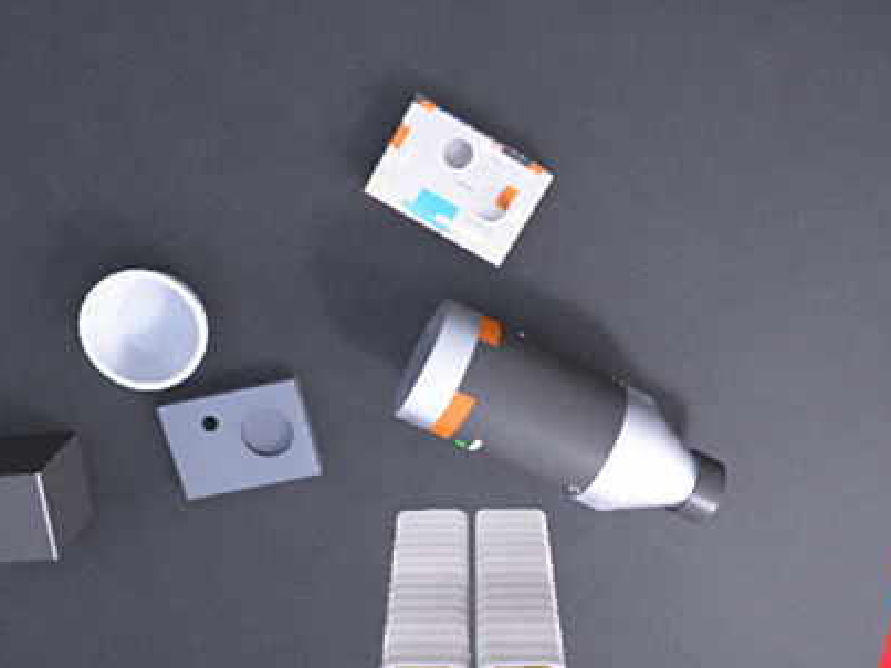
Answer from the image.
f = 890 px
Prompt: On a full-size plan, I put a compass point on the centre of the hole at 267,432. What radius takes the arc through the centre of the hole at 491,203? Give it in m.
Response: ~0.149 metres.

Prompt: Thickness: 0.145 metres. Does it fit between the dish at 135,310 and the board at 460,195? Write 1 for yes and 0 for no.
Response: 0

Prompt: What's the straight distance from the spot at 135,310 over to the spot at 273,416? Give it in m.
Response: ~0.078 metres.

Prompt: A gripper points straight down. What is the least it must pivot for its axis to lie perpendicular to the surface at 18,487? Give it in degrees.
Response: ~1°.

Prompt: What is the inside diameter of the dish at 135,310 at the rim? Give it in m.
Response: ~0.049 metres.

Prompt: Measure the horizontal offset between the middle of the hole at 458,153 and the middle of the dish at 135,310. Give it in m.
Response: ~0.155 metres.

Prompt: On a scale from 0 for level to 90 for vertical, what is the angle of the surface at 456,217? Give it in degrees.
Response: ~0°.

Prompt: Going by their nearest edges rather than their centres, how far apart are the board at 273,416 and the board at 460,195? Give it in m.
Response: ~0.093 metres.

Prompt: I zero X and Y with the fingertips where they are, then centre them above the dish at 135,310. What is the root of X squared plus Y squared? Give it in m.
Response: ~0.144 metres.

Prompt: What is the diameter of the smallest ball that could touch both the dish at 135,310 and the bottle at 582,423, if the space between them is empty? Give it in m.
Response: ~0.086 metres.

